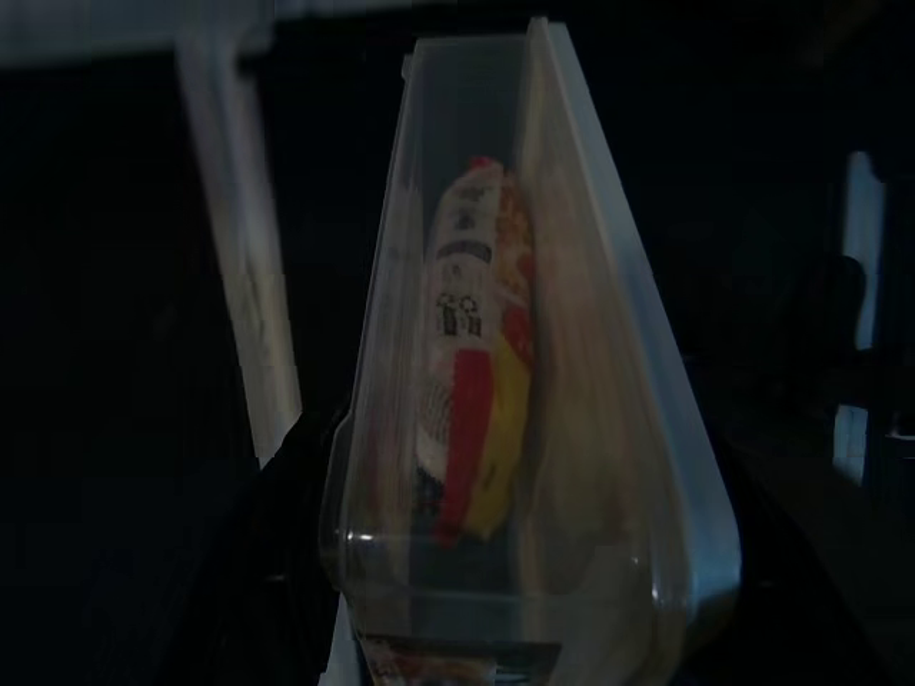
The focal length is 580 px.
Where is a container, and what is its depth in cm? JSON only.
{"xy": [465, 610], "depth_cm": 7.7}
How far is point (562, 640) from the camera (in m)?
0.078
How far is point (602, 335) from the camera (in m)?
0.106
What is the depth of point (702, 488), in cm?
7.4
